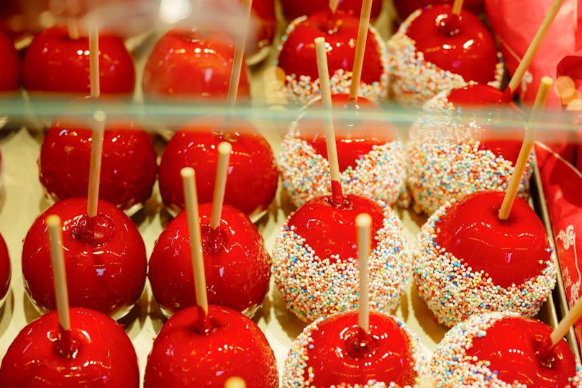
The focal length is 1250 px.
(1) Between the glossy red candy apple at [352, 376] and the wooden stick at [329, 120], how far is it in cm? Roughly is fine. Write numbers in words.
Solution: fourteen centimetres
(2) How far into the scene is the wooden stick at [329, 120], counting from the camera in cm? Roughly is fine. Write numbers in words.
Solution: sixty-eight centimetres
